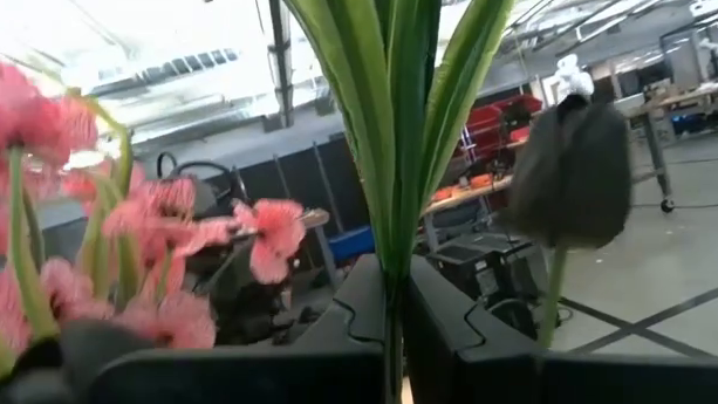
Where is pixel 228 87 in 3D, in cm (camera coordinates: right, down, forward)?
(-138.6, -122.4, 404.3)

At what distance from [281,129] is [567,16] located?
352.7cm

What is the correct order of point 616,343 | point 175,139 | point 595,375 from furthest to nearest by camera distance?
point 175,139
point 616,343
point 595,375

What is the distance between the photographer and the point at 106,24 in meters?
3.035

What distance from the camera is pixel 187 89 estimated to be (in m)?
3.943

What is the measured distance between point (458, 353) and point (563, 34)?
5251 mm

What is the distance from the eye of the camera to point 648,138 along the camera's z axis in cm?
344.2

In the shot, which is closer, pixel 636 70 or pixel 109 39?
pixel 109 39

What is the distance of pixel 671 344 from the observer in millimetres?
1676

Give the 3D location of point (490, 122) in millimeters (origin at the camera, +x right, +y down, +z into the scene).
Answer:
(1401, -850, 4022)

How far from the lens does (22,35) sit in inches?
119.09

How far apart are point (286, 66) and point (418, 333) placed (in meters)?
4.027

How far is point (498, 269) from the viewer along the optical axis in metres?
2.086

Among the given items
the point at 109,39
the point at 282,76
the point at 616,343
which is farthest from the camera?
the point at 282,76

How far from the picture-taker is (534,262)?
7.268 feet

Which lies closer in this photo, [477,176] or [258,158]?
[477,176]

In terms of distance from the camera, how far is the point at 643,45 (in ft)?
13.873

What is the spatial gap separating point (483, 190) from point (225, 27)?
2.628m

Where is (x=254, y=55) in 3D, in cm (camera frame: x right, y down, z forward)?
(-102.6, -144.1, 373.0)

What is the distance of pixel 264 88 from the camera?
13.667 ft

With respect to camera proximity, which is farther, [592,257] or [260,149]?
[260,149]

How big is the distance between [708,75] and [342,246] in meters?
4.487

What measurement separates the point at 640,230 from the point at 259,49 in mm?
3788
